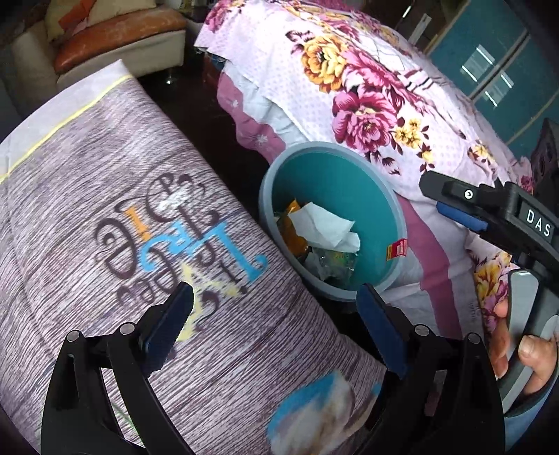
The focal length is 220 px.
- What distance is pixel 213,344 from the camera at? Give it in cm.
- The depth is 12.6 cm.
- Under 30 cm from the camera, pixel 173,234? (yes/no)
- Yes.
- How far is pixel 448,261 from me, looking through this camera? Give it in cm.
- About 27.2 cm.
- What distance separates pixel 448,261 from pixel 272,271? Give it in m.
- Looks like 0.318 m.
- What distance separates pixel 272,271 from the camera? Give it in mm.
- It's about 163 mm away.
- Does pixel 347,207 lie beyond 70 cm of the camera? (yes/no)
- No.
